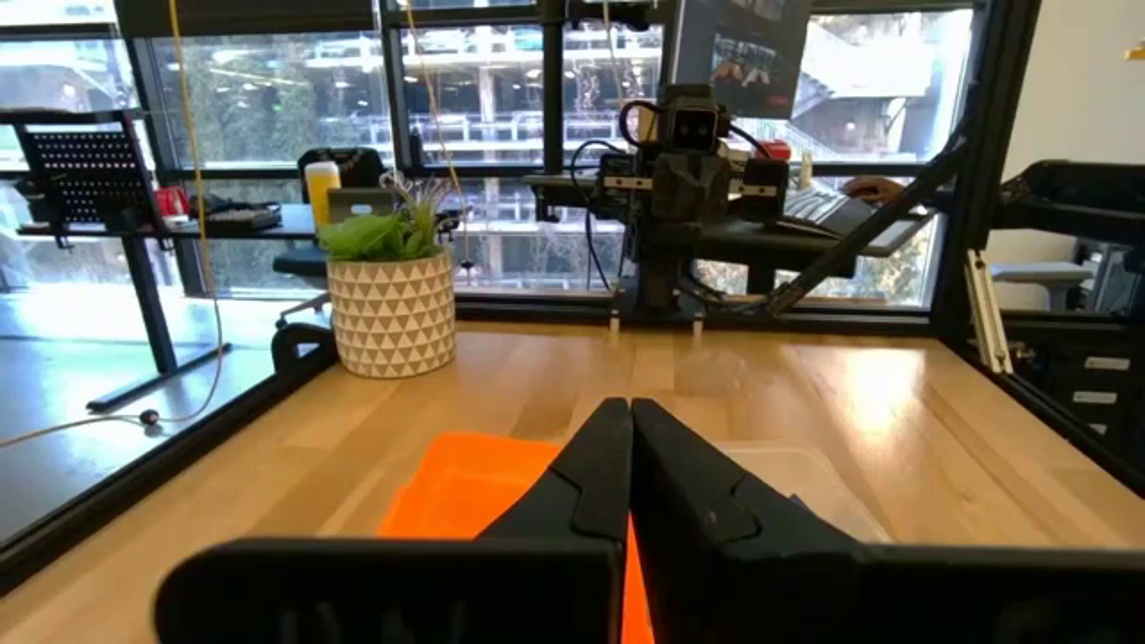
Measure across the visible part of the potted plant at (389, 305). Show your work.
Actual span ~ 17.4 cm
Endpoints: (382, 214), (395, 377)
Apparent span = sqrt((395 - 382)**2 + (377 - 214)**2) = 164 px
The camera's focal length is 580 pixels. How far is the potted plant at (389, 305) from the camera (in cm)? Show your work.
Distance = focal length * actual span / apparent span = 580 * 17.4 / 164 = 61.5 cm
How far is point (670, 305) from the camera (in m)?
0.766
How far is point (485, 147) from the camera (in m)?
2.974
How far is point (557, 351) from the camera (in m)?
0.699
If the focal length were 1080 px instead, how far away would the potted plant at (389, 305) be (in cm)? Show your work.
Distance = focal length * actual span / apparent span = 1080 * 17.4 / 164 = 114.6 cm
